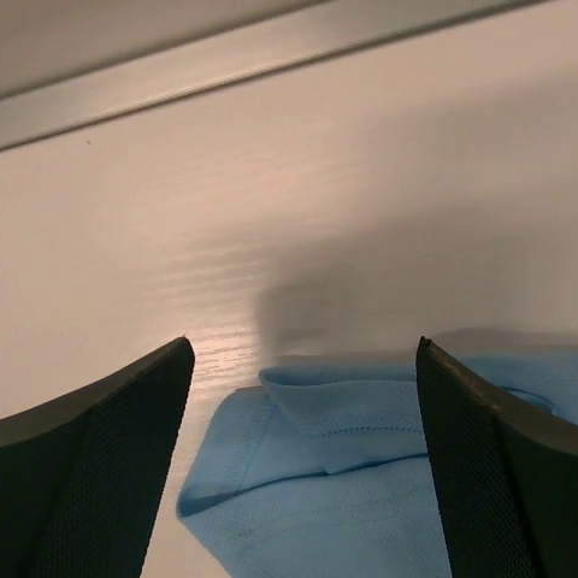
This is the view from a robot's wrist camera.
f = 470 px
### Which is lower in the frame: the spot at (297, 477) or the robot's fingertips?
the spot at (297, 477)

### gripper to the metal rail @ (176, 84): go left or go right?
left

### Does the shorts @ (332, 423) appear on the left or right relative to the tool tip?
right

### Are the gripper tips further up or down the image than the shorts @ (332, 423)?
up

